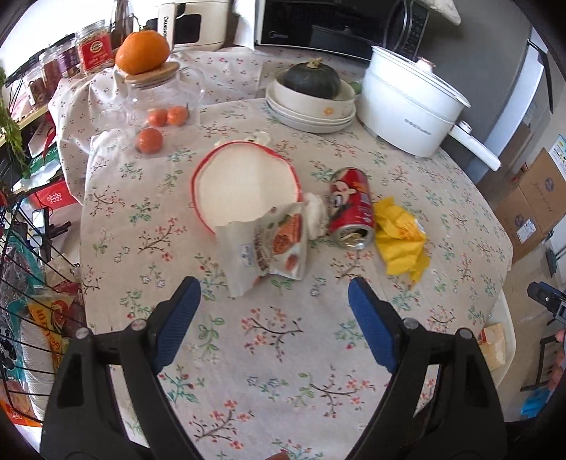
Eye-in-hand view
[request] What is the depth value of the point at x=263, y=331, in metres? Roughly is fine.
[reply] about 0.18 metres
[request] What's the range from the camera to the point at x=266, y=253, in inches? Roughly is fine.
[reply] about 8 inches
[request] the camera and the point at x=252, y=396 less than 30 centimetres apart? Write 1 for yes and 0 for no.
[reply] 1
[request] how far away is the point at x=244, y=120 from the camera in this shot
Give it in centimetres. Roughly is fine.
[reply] about 36 centimetres
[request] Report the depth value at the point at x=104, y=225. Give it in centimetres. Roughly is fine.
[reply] about 21 centimetres
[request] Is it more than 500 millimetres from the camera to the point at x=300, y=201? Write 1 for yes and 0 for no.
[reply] 0
